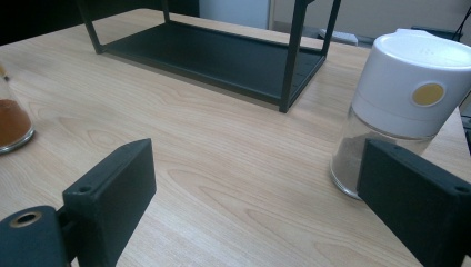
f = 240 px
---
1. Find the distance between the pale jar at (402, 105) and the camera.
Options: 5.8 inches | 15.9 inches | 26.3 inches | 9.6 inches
5.8 inches
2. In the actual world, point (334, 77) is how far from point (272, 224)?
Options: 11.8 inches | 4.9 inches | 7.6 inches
11.8 inches
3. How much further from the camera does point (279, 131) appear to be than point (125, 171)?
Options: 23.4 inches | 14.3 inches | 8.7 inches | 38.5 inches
8.7 inches
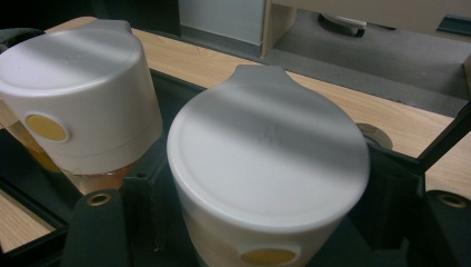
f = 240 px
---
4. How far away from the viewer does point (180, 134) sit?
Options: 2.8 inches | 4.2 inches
2.8 inches
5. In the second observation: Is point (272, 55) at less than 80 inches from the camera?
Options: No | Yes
Yes
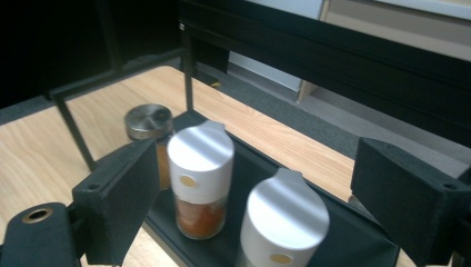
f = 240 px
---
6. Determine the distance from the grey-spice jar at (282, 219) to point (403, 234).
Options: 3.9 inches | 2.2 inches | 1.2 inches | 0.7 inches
3.9 inches
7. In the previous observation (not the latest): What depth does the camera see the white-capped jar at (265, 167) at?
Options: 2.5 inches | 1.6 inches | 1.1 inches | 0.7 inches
2.5 inches
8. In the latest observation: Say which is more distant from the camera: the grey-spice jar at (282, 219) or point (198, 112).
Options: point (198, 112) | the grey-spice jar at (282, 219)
point (198, 112)
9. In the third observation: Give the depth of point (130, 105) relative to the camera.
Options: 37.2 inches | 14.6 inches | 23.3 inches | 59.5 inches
14.6 inches
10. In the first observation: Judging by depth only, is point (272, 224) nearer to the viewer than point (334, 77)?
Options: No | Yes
Yes
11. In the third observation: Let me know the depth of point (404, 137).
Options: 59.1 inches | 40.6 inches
59.1 inches
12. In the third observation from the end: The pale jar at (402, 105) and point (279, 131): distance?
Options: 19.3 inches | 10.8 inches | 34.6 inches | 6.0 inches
6.0 inches
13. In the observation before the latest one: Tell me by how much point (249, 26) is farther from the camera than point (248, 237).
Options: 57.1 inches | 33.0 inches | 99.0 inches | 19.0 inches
57.1 inches
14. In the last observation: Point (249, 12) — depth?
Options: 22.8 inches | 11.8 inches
11.8 inches
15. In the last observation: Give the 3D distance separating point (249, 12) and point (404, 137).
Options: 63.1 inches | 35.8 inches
63.1 inches
